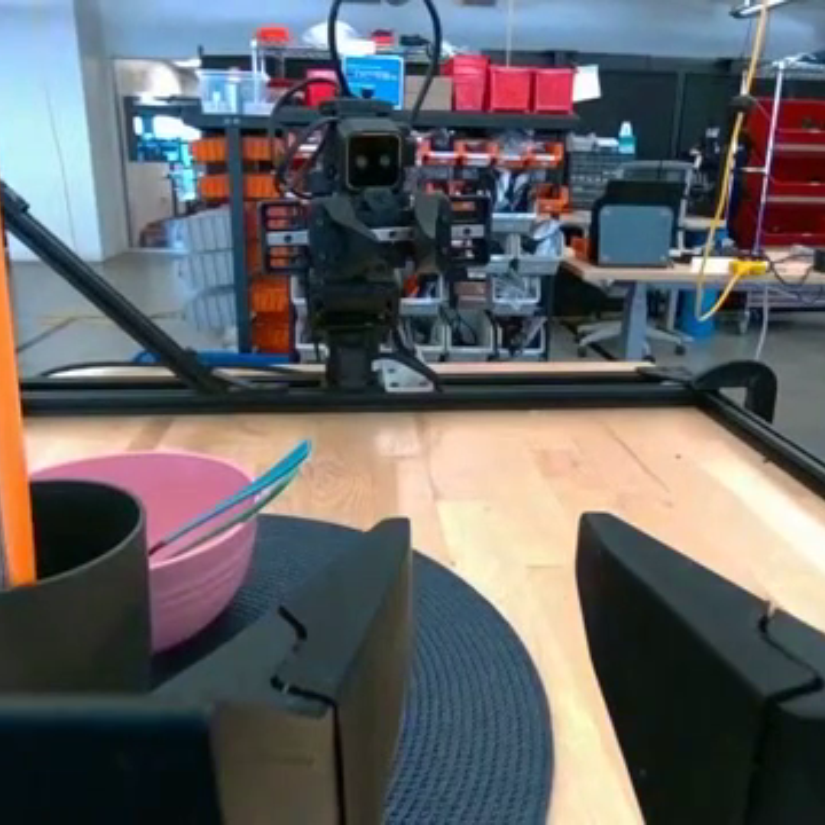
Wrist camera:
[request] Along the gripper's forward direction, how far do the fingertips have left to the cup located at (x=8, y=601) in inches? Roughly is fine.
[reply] 3 in.
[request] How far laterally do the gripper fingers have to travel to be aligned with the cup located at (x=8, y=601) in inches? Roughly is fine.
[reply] 5 in left.
